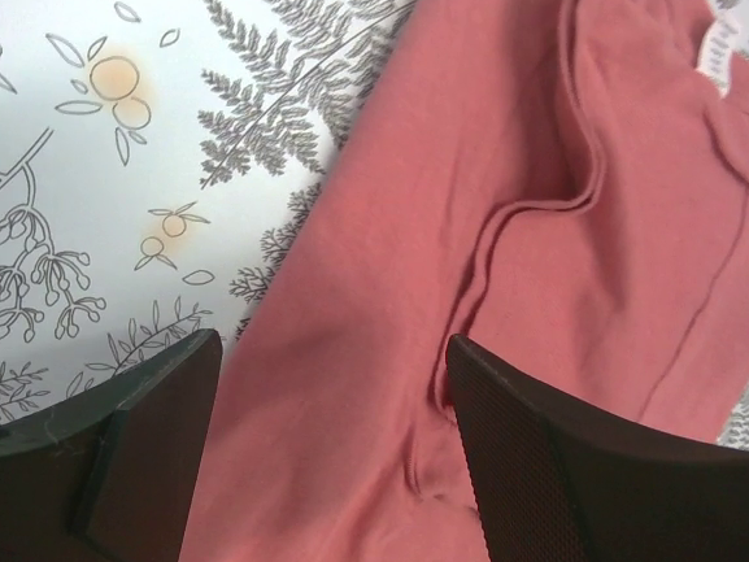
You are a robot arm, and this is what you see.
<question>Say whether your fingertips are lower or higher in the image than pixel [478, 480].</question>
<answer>Higher.</answer>
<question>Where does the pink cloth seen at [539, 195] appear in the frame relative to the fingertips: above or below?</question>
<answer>Above.</answer>
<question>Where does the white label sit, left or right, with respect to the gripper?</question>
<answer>right</answer>
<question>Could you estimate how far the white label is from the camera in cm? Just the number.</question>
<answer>24.3</answer>
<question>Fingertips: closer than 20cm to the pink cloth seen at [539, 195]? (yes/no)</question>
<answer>Yes.</answer>
